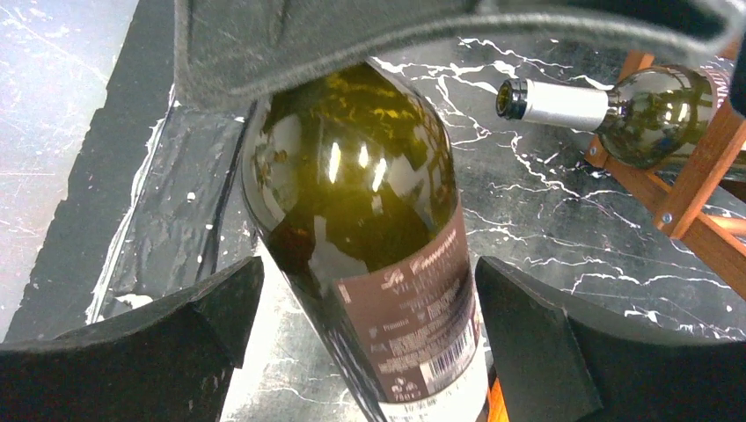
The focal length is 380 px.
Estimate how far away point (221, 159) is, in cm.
32.2
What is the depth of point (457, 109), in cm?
34.9
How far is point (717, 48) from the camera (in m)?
0.06
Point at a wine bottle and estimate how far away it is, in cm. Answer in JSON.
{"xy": [350, 192], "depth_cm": 10.5}
